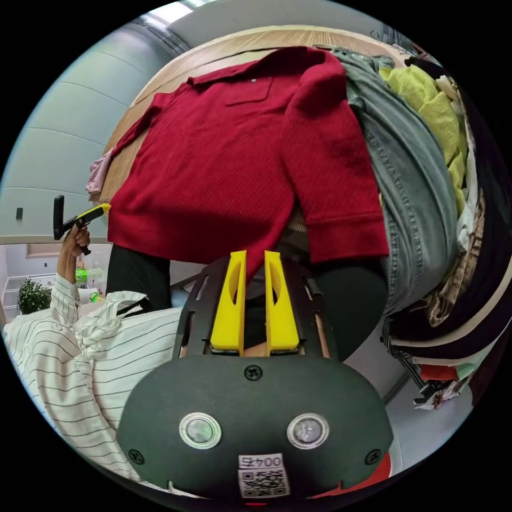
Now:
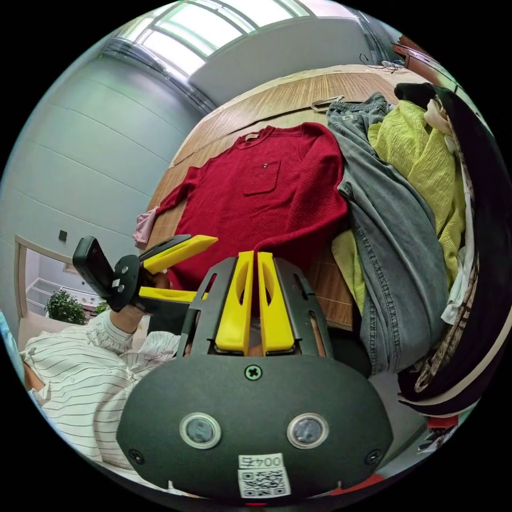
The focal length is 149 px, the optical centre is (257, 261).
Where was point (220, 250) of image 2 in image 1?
[190, 164]
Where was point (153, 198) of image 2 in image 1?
[109, 142]
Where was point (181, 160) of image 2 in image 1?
[144, 97]
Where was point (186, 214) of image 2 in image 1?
[148, 140]
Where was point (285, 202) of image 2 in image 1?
[278, 109]
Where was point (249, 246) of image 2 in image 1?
[233, 153]
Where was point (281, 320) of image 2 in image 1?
moved
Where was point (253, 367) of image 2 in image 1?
on the gripper
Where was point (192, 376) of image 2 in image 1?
on the gripper
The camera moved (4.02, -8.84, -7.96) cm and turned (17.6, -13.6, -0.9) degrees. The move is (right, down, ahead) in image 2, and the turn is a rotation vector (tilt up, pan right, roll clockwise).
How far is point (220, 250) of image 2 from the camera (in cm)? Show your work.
Same point in image 1: (190, 164)
Lens distortion: too large to triangulate
Depth: about 43.4 cm
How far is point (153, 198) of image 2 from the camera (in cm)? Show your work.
Same point in image 1: (109, 142)
Lens distortion: too large to triangulate
Depth: about 107.0 cm
